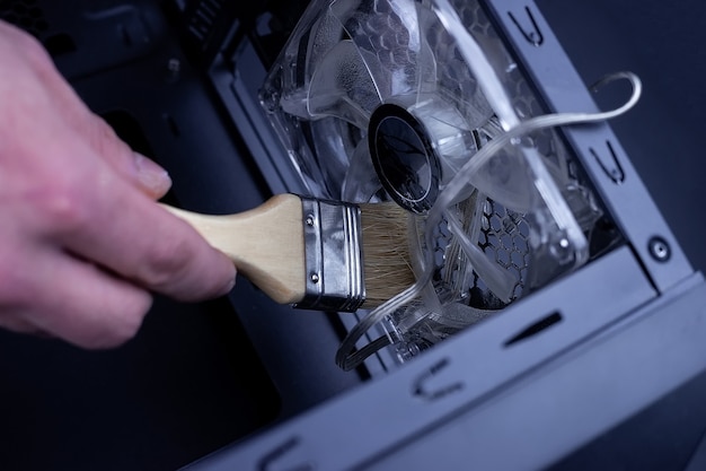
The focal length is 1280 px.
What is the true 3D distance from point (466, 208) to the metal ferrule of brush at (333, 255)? It comes to 0.062 m.
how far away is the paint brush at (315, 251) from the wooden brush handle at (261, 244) About 0.028 m.
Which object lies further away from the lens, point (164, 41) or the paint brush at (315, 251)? Point (164, 41), I'd say.
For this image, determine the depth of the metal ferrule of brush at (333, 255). Close to 0.562 m.
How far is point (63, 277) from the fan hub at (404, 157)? About 0.175 m, straight-line.
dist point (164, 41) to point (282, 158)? Roughly 0.098 m in a straight line.
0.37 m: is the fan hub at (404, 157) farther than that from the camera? yes
